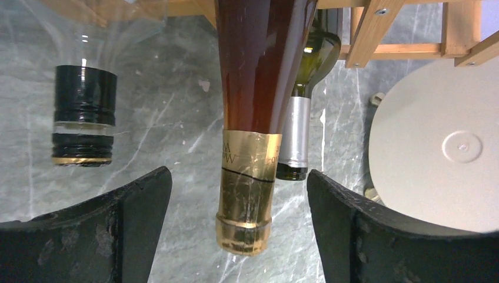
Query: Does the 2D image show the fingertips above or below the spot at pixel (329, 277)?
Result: above
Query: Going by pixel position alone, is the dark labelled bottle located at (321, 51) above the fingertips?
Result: yes
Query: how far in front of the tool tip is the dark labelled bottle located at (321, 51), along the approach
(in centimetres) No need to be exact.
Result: approximately 11 centimetres
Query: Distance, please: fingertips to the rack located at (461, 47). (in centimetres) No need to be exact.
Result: approximately 23 centimetres
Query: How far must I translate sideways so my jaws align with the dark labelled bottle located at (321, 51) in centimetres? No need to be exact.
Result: 6 centimetres to the right
